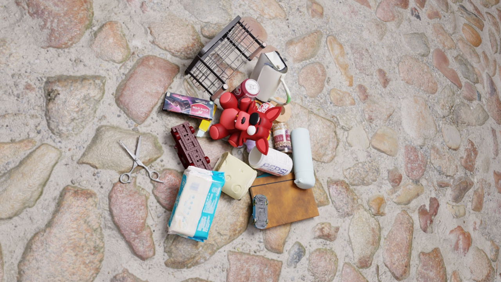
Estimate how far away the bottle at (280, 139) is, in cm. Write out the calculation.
Endpoints: (279, 122), (284, 152)
Actual size ~ 10.5 cm
Size in the image = sqrt((284 - 279)**2 + (152 - 122)**2) = 30 px
Focal length ~ 360 px
Distance = focal length * actual size / size in the image = 360 * 10.5 / 30 = 126.0 cm
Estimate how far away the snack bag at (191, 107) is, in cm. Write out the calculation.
Endpoints: (164, 101), (213, 111)
Actual size ~ 15.4 cm
Size in the image = sqrt((213 - 164)**2 + (111 - 101)**2) = 50 px
Distance = focal length * actual size / size in the image = 360 * 15.4 / 50 = 110.9 cm
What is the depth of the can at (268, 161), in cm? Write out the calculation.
Endpoints: (249, 154), (292, 167)
Actual size ~ 14.6 cm
Size in the image = sqrt((292 - 249)**2 + (167 - 154)**2) = 45 px
Distance = focal length * actual size / size in the image = 360 * 14.6 / 45 = 116.8 cm
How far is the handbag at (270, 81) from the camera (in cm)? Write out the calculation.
Endpoints: (276, 51), (276, 103)
Actual size ~ 17.3 cm
Size in the image = 103 - 51 = 52 px
Distance = focal length * actual size / size in the image = 360 * 17.3 / 52 = 119.8 cm
